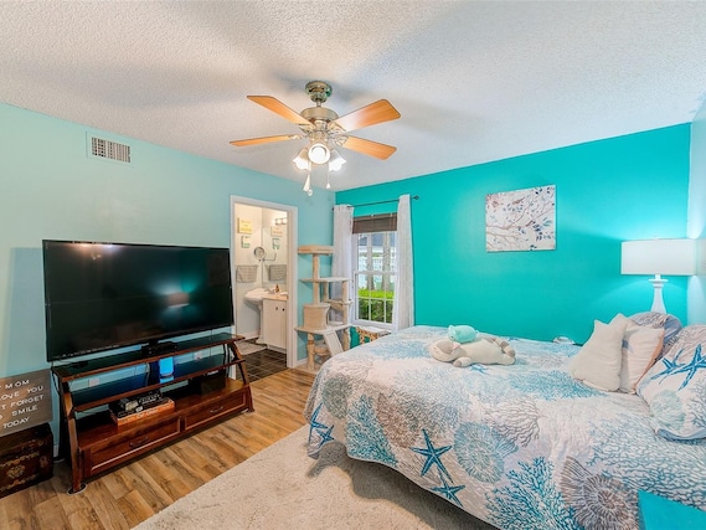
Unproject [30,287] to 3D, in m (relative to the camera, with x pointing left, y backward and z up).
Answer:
(2.21, -2.01, -0.15)

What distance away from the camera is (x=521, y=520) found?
1309 mm

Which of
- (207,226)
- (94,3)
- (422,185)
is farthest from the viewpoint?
(422,185)

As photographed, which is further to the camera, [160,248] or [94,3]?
[160,248]

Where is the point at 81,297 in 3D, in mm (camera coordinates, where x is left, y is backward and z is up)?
(1849, -1999, -220)

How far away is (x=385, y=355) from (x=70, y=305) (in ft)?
7.05

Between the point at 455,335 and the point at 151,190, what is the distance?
2.80m

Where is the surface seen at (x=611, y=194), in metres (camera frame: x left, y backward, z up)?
(-2.23, -2.62, 0.61)

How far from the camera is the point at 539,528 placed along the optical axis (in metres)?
1.27

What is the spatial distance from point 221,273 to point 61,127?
154 centimetres

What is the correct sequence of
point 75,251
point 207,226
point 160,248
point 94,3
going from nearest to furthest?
point 94,3
point 75,251
point 160,248
point 207,226

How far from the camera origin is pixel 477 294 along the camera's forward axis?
3.31 m

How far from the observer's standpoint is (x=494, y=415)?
143 centimetres

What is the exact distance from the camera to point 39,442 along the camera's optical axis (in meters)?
1.81

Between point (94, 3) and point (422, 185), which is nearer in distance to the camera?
point (94, 3)

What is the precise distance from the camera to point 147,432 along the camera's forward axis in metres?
2.09

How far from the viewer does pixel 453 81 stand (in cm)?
173

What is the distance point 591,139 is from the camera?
263cm

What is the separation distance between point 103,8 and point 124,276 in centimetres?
165

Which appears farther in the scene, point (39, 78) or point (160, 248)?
point (160, 248)

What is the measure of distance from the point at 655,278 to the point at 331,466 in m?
2.73

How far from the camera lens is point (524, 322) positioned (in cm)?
302

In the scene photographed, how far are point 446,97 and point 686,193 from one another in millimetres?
2105
